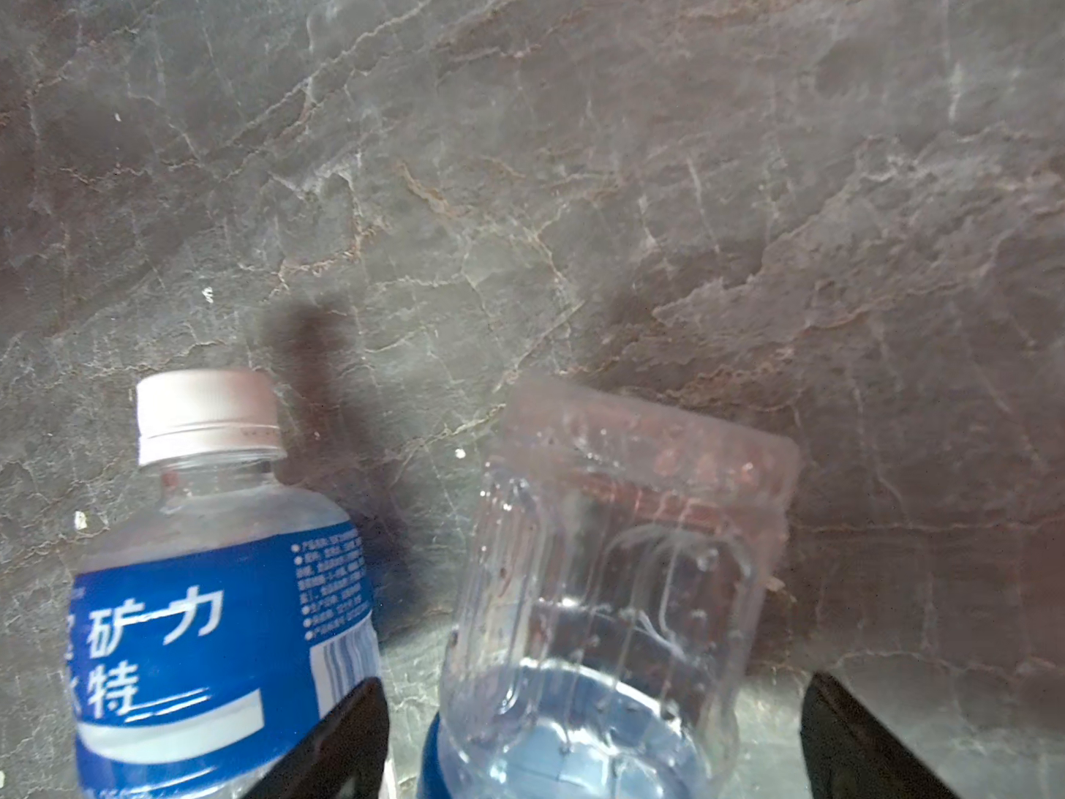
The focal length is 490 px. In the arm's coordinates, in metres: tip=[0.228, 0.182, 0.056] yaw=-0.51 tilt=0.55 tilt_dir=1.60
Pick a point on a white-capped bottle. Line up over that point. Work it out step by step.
White-capped bottle: at (219, 620)
Spot straight below the gripper: (633, 615)
Offset right in the picture ≈ -0.078 m
Offset up in the picture ≈ 0.010 m
Picture right, in the arm's axes = (cos(yaw), sin(yaw)) = (cos(-0.51), sin(-0.51)) = (0.873, -0.488)
Picture up, in the arm's axes = (-sin(yaw), cos(yaw)) = (0.488, 0.873)
Move = offset right × picture right + offset up × picture up = -0.078 × (0.873, -0.488) + 0.010 × (0.488, 0.873) = (-0.063, 0.047) m
Goal = tip + move = (0.228, 0.182) + (-0.063, 0.047) = (0.165, 0.229) m
Length of the move = √((-0.063)² + 0.047²) = 0.079 m
Lined up to begin with (within 0.02 m)? 0.079 ≥ 0.02, so no
